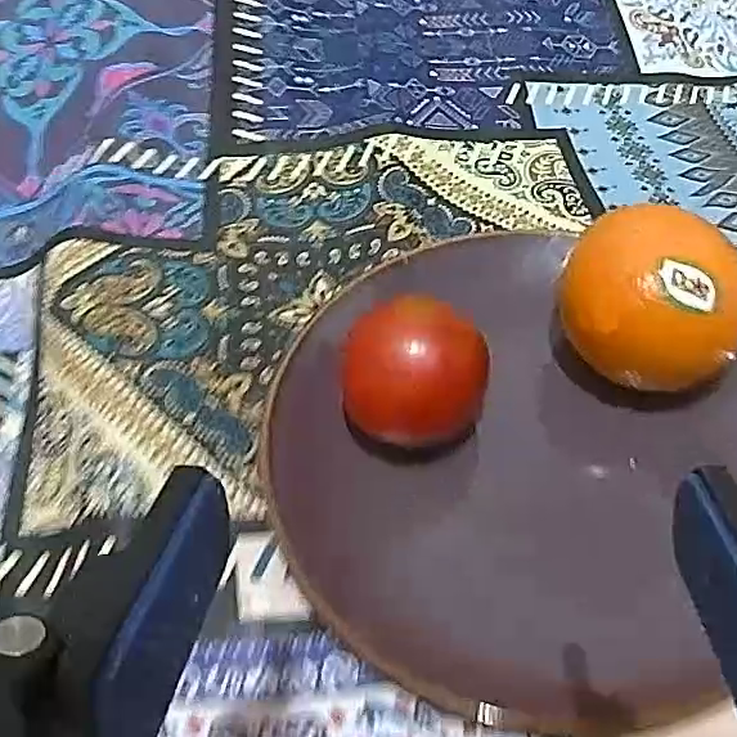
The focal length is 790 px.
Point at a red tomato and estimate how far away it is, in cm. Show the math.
Position in the image: (413, 369)
Edge pixels: (414, 295), (414, 448)
Size in the image = 448 - 295 = 153 px
True size ≈ 4.6 cm
Depth = focal length × true size / size in the image = 790 × 4.6 / 153 = 23.8 cm
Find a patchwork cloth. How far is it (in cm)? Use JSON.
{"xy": [170, 62], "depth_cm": 35.6}
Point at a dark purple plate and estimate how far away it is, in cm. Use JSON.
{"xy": [506, 573], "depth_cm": 22.3}
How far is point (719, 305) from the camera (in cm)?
24.5
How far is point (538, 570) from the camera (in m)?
0.23
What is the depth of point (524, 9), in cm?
41.0
